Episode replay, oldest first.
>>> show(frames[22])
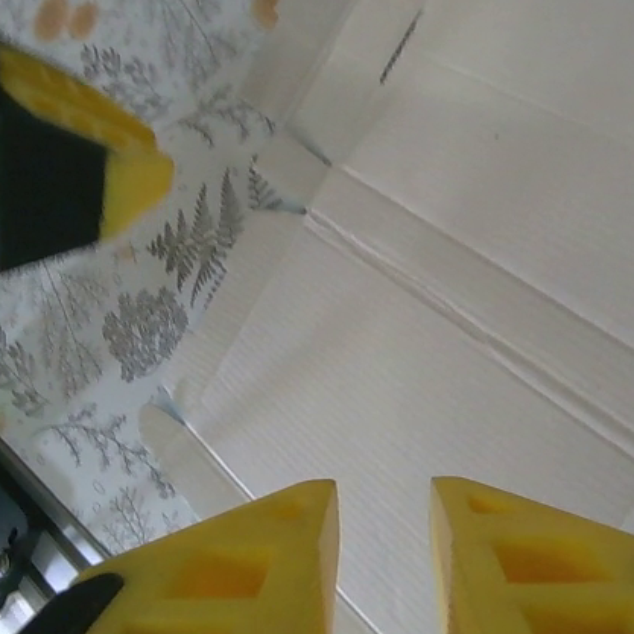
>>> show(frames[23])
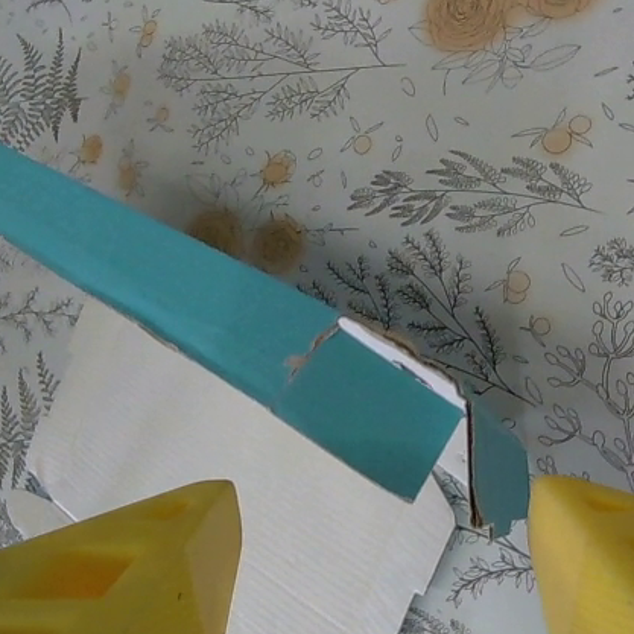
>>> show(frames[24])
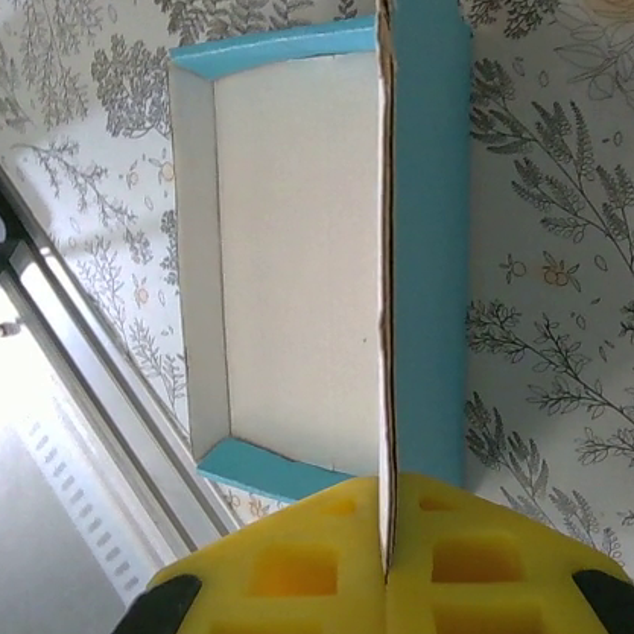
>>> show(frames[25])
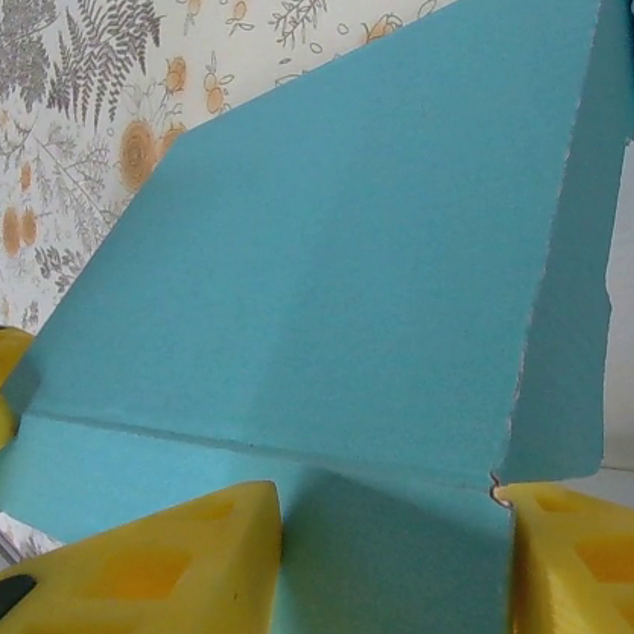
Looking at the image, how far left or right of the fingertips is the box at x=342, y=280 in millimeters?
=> 8 mm left.
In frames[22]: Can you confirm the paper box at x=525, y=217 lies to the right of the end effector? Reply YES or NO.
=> YES.
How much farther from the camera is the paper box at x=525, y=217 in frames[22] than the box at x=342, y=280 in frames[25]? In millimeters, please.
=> 128 mm.
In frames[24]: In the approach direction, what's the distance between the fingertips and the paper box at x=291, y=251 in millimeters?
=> 179 mm.
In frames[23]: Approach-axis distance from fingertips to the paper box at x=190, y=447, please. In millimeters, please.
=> 169 mm.
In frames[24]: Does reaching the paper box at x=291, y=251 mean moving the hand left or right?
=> Left.
